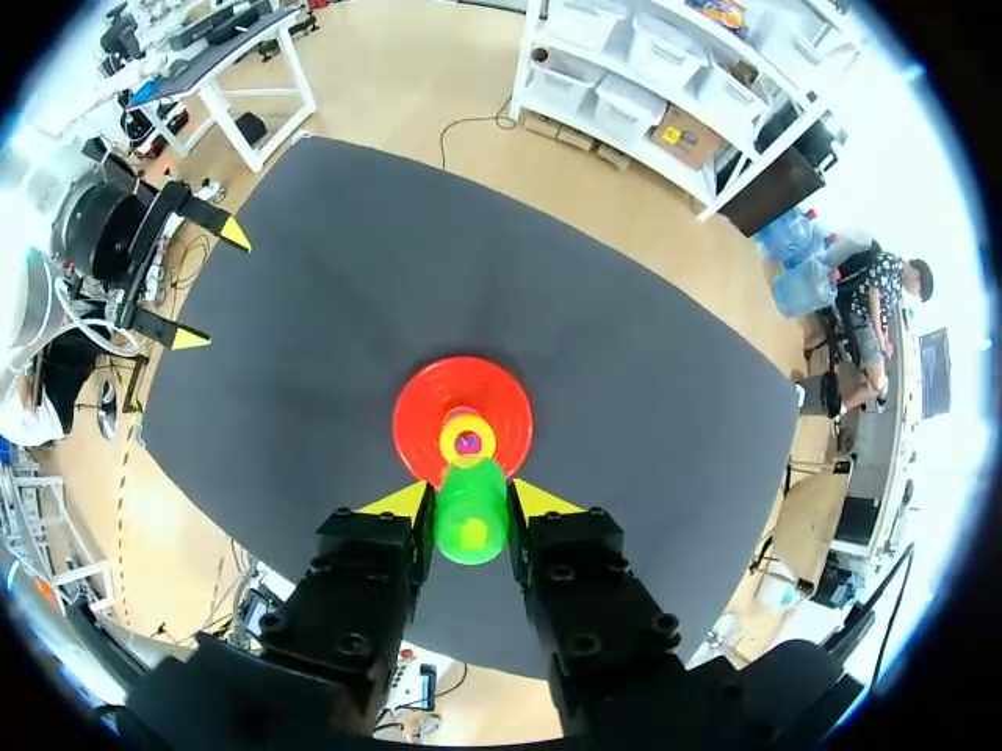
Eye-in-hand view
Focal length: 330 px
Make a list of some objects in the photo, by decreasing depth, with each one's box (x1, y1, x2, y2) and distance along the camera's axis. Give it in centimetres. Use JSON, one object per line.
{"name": "cardboard box", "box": [521, 113, 560, 138], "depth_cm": 126.8}
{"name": "cardboard box", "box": [556, 125, 595, 152], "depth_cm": 124.9}
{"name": "cardboard box", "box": [595, 144, 633, 171], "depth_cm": 123.9}
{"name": "white shelf", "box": [521, 92, 715, 205], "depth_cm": 113.8}
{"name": "cardboard box", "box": [650, 105, 725, 169], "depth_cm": 101.0}
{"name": "white storage bin", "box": [595, 75, 667, 144], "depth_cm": 95.6}
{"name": "red plate", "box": [393, 357, 532, 487], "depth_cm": 39.5}

